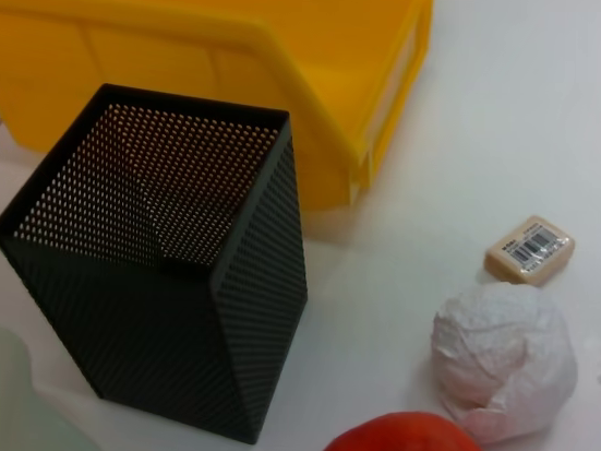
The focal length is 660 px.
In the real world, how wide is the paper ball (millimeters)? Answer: 49 millimetres
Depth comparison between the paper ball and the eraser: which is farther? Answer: the eraser
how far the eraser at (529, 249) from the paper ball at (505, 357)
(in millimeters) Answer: 75 millimetres
